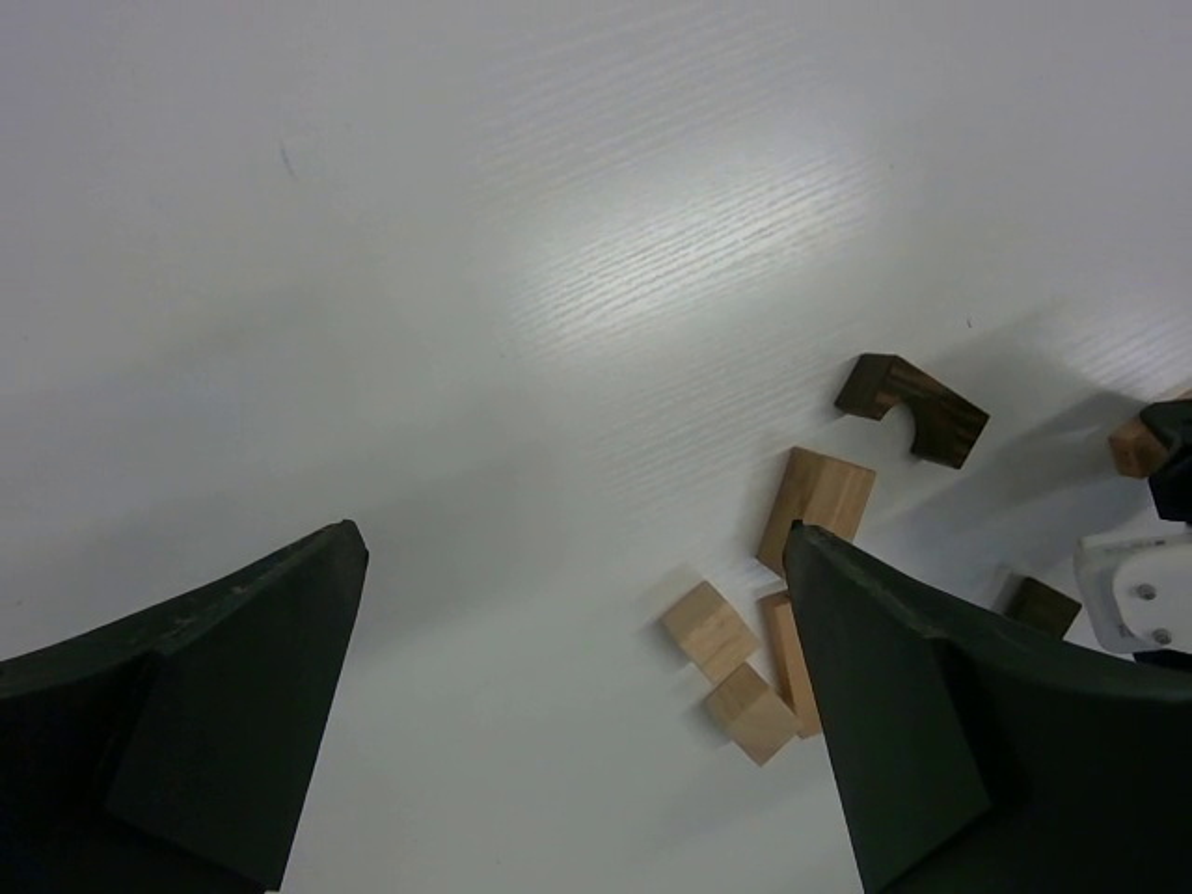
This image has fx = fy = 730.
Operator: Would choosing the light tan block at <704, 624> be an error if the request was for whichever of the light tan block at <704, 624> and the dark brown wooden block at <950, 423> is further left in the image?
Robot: no
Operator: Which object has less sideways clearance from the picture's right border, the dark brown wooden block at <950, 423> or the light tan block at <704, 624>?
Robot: the dark brown wooden block
